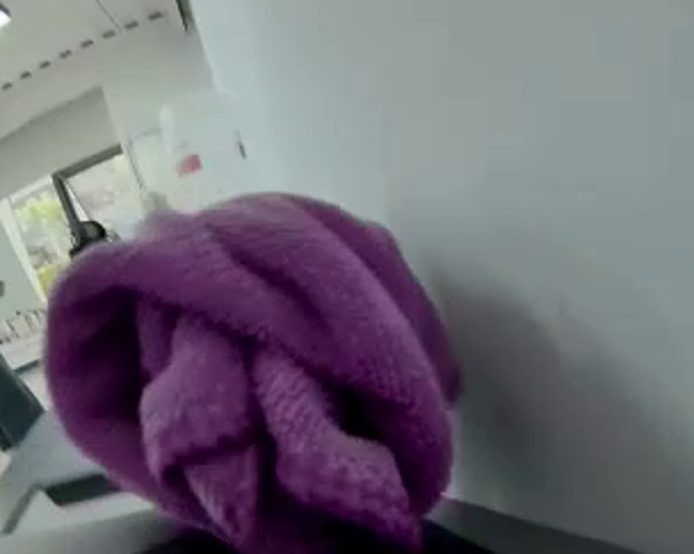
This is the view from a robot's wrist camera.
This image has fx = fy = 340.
(1) How far does the spot at <158, 149> lie from the point of view of this shot, in metres?
Solution: I'd estimate 3.22 meters.
(2) Please tell me whether the spot at <37, 199> or the spot at <202, 96> is farther from the camera.
Solution: It's the spot at <37, 199>.
(3) how far the spot at <37, 199> from the spot at <151, 99>
(Unit: metres)
Solution: They're about 1.92 meters apart.
(4) Please estimate how far the spot at <188, 117> lies from the spot at <158, 149>. (Unit: metres)
Solution: Just about 2.65 meters.
(5) Which is the more faraway one, the spot at <151, 99> or the spot at <227, 147>?
Solution: It's the spot at <151, 99>.
(6) what is distance of the spot at <142, 39> to the camera
(Unit: metres)
Solution: Close to 3.03 meters.
(7) What is the depth value of the spot at <188, 117>, in metres?
Solution: That's 1.09 meters.
